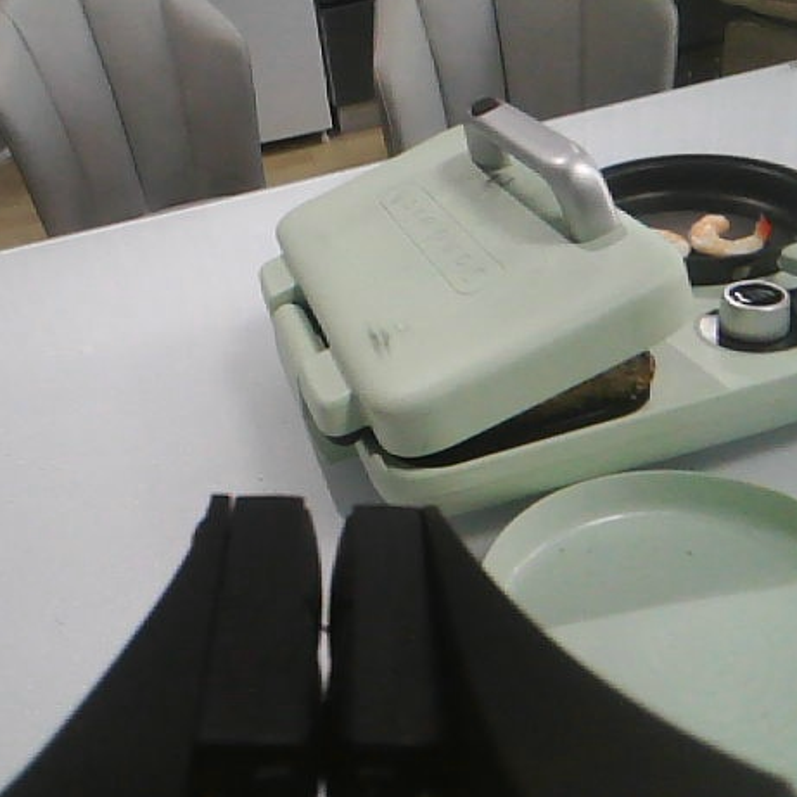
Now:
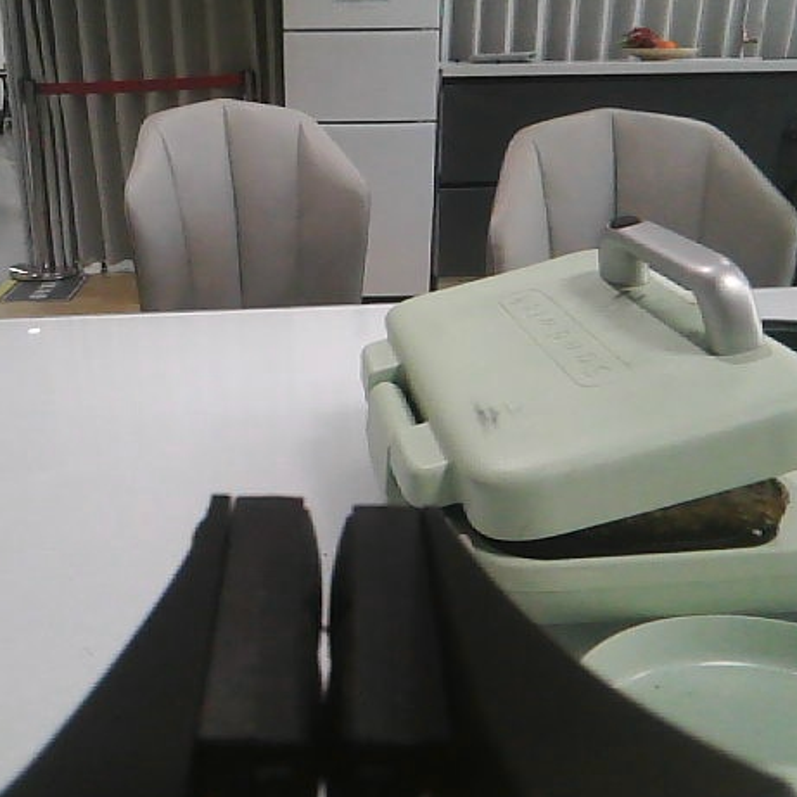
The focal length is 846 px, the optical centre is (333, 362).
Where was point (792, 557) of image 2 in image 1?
[662, 416]
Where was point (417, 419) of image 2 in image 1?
[321, 340]
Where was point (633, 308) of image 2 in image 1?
[502, 195]
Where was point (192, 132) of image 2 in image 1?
[45, 11]
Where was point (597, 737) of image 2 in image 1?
on the gripper
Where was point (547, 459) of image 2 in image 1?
[436, 379]
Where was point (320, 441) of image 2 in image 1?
[238, 357]
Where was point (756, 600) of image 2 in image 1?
[637, 456]
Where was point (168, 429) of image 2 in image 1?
[89, 372]
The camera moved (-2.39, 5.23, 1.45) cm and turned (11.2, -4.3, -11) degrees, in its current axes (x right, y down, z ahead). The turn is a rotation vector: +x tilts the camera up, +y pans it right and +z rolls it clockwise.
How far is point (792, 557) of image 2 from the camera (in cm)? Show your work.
In image 1: (662, 416)
Lens distortion: small
Corrected for the turn = (662, 416) rotated by (-11.2, 4.3, 11) degrees = (718, 664)
Shift in y = 664 − 557 = 107 px
Pixels from centre = 664 − 362 = 302 px
Depth = (focal length × move down − pixels from centre × move ahead) / shift = (846 × 5.23 − 302 × 1.45) / 107 = (4424.58 − 437.9) / 107 = 3986.68 / 107 = 37.3 cm
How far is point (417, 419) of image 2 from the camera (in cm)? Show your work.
In image 1: (321, 340)
Lens distortion: small
Corrected for the turn = (321, 340) rotated by (-11.2, 4.3, 11) degrees = (373, 510)
Shift in y = 510 − 419 = 91 px
Pixels from centre = 510 − 362 = 148 px
Depth = (focal length × move down − pixels from centre × move ahead) / shift = (846 × 5.23 − 148 × 1.45) / 91 = (4424.58 − 214.6) / 91 = 4209.98 / 91 = 46.3 cm
